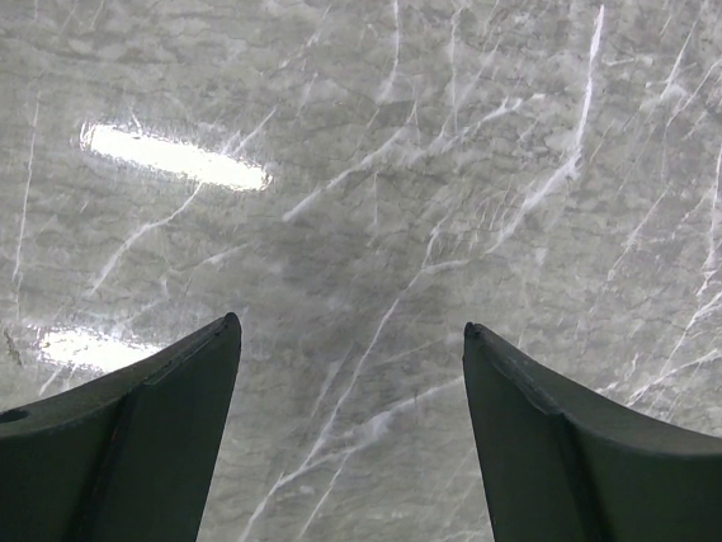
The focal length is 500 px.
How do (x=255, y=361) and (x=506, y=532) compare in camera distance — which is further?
(x=255, y=361)

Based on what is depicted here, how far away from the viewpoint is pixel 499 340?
12.3cm

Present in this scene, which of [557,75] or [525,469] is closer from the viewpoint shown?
[525,469]

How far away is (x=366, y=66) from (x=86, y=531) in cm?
24.7

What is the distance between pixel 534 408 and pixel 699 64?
0.333m

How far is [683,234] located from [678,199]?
23mm

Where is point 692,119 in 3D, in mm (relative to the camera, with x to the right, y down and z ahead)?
(215, -98, 315)

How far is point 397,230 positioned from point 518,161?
0.276 feet

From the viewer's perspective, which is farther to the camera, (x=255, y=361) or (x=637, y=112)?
(x=637, y=112)

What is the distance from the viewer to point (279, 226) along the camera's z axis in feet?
0.871

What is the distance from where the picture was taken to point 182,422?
0.106m

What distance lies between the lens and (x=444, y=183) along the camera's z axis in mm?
283

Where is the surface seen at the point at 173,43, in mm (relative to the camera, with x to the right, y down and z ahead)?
(-92, -111, 244)

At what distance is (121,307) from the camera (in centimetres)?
25.3

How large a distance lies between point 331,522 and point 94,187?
8.91 inches

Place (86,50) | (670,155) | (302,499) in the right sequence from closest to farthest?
1. (86,50)
2. (302,499)
3. (670,155)

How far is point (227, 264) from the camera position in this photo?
0.262 metres

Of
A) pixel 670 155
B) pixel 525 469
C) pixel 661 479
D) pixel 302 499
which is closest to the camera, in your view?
pixel 661 479

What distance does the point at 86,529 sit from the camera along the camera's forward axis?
7.3cm

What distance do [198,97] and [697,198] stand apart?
31.6cm

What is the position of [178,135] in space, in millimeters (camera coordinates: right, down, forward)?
(-91, -68, 249)

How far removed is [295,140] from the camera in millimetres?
262

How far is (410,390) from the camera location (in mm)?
294
